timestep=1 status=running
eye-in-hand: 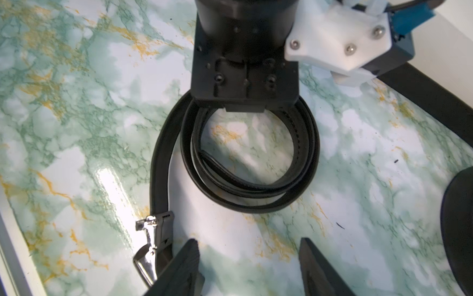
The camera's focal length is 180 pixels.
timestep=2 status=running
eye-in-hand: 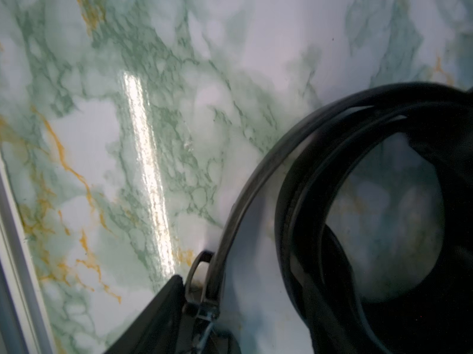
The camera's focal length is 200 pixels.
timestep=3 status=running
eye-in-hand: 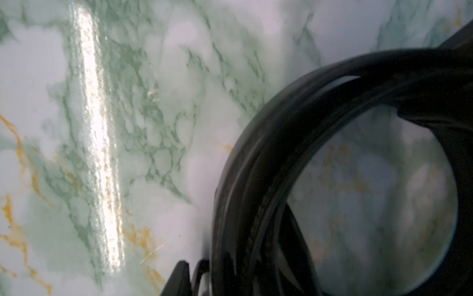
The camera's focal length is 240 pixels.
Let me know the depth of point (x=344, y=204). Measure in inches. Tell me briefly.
Roughly 5.0 in.
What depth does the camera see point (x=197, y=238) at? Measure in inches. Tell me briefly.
Somewhere near 4.5 in.
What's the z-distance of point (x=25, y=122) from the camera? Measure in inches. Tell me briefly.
That's 3.6 in.
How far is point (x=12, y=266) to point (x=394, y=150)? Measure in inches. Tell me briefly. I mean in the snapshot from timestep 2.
~9.3 in
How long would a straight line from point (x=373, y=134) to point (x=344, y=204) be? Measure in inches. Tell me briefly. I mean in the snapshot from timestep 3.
Around 1.4 in.
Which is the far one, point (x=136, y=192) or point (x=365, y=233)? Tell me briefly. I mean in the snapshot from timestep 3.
Point (x=365, y=233), by depth.
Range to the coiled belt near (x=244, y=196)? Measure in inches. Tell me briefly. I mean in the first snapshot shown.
Estimated at 6.6 in.
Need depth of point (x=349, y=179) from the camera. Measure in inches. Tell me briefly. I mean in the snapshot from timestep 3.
About 4.9 in from the camera.
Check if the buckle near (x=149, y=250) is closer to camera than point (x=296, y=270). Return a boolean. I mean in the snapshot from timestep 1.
true
